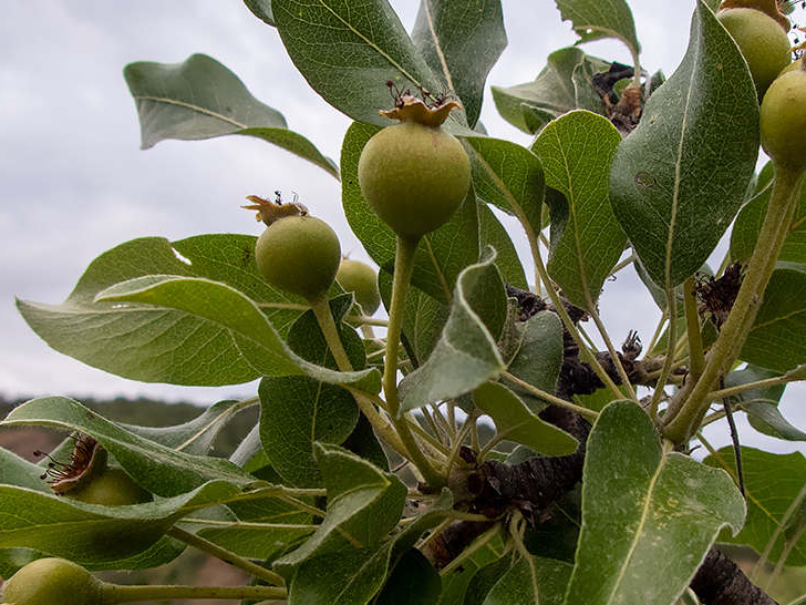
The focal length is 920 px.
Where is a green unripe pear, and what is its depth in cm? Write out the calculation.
Pixel: (413, 177)
Edge pixels: (392, 126), (436, 228)
Size in the image = sqrt((436 - 392)^2 + (228 - 126)^2) = 111 px
Real size: about 2.1 cm
Depth = focal length * real size / size in the image = 920 * 2.1 / 111 = 17.4 cm
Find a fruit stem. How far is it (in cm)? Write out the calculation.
Pixel: (741, 309)
Edge pixels: (674, 444), (799, 171)
Size in the image = sqrt((799 - 674)^2 + (444 - 171)^2) = 300 px
Real size: about 6.3 cm
Depth = focal length * real size / size in the image = 920 * 6.3 / 300 = 19.3 cm
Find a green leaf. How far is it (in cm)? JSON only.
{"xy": [52, 524], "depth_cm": 16.1}
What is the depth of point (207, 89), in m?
0.267
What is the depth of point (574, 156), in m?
0.210
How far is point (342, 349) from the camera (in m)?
0.203
